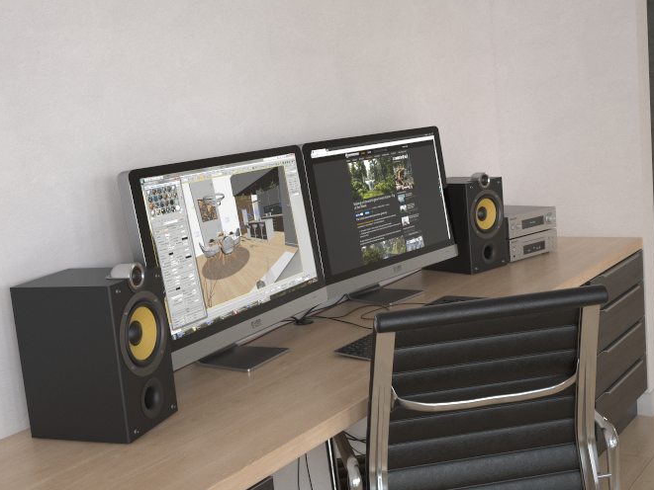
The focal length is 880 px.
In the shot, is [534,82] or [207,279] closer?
[207,279]

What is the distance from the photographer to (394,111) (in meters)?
3.12

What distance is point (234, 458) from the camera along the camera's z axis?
5.35ft

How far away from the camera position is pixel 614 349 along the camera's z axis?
3.29 meters

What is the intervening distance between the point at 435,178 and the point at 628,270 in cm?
94

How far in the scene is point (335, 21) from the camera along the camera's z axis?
283cm

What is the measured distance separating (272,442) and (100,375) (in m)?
0.37

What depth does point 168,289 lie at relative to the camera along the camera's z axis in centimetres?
199

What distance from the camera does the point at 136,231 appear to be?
6.34 feet

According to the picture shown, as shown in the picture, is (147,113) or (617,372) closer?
(147,113)

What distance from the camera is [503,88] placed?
378 cm

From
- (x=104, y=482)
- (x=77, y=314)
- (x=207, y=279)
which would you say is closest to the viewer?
(x=104, y=482)

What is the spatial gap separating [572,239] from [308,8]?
160cm

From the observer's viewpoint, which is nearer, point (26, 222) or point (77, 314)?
point (77, 314)

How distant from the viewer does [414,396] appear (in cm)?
177

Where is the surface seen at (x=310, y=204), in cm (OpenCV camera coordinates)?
(-5, -12, 254)

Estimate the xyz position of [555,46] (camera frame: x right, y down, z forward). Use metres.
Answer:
(0.94, -0.81, 3.62)

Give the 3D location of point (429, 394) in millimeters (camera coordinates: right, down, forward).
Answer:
(207, 302, 1772)

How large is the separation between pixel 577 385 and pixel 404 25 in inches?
69.0

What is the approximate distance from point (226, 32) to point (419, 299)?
3.38ft

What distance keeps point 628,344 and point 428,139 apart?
1.18 m

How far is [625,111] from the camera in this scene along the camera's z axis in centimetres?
350

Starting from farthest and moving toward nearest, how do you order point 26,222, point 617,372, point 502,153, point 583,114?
point 502,153 → point 583,114 → point 617,372 → point 26,222
